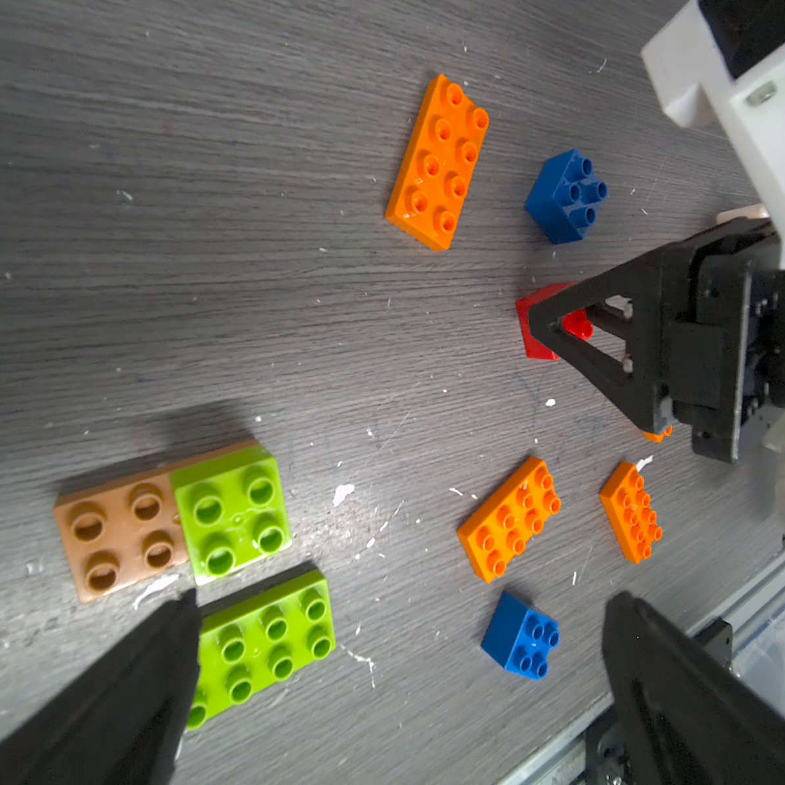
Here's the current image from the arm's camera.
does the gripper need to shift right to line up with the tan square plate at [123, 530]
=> no
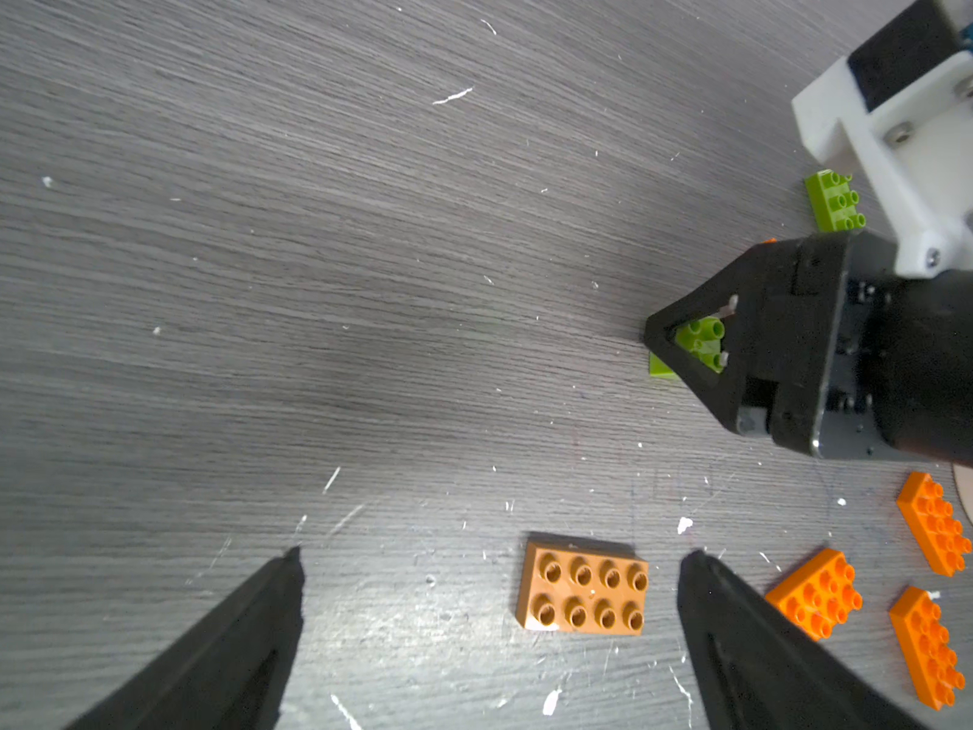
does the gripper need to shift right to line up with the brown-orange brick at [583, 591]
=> yes
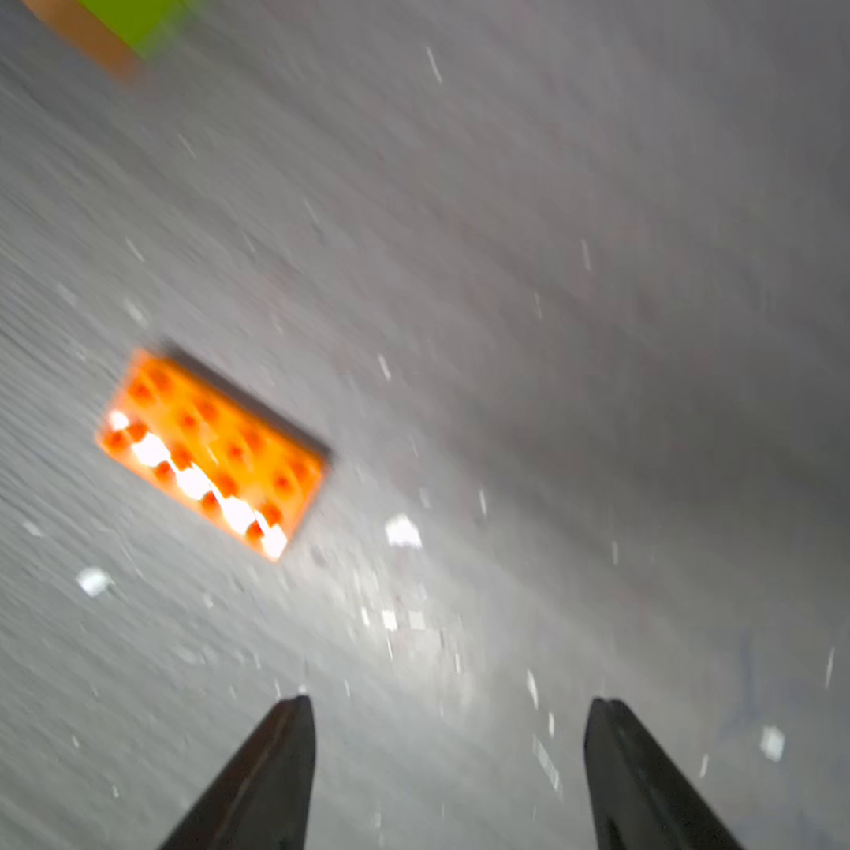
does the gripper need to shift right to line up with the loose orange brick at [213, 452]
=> no
